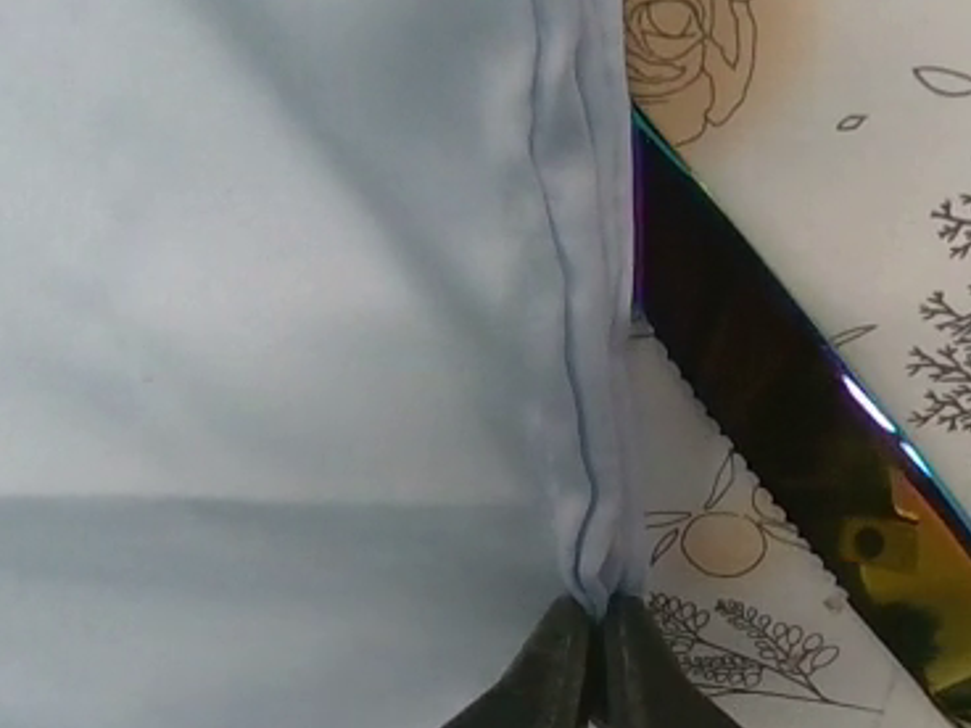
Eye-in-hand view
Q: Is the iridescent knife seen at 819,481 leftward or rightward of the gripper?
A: right
